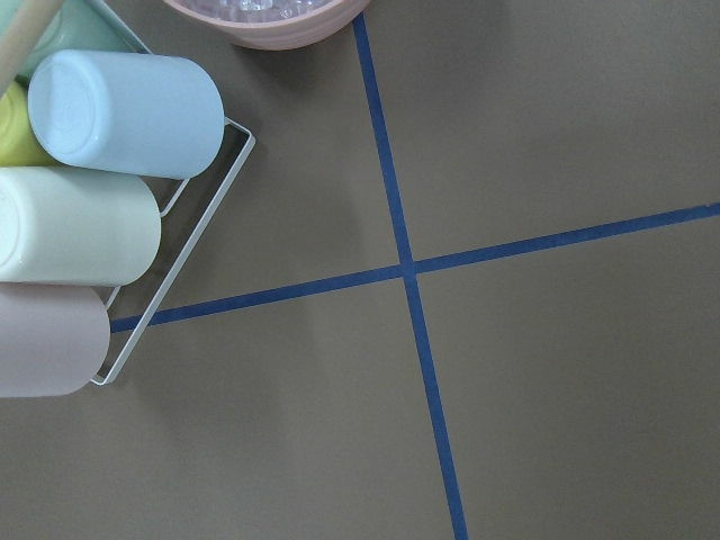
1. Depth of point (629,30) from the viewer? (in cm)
40.8cm
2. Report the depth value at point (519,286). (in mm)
401mm
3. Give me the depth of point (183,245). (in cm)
41.4cm
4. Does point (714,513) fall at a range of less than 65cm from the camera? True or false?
True
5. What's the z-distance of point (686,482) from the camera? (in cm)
38.6cm
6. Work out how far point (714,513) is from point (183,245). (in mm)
450mm
